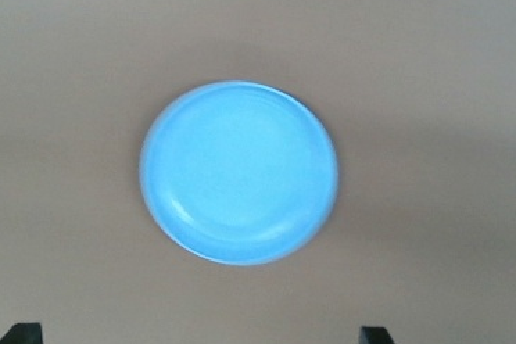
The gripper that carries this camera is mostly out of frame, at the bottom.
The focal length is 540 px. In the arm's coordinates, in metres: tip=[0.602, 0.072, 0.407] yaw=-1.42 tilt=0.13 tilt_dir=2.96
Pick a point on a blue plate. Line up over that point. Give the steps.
Blue plate: at (236, 161)
Spot straight below the gripper: (243, 108)
Gap right in the picture ≈ -0.009 m
Gap up in the picture ≈ -0.057 m
Picture right, in the arm's axes = (cos(yaw), sin(yaw)) = (cos(-1.42), sin(-1.42)) = (0.150, -0.989)
Picture up, in the arm's axes = (-sin(yaw), cos(yaw)) = (0.989, 0.150)
Move = gap right · picture right + gap up · picture up = -0.009 · (0.150, -0.989) + (-0.057) · (0.989, 0.150) = (-0.058, 0.000) m
Target = tip + move = (0.602, 0.072) + (-0.058, 0.000) = (0.544, 0.072) m
Distance to move = √((-0.058)² + 0.000²) = 0.058 m
Lined up before the move (within 0.02 m)? 0.058 ≥ 0.02, so no
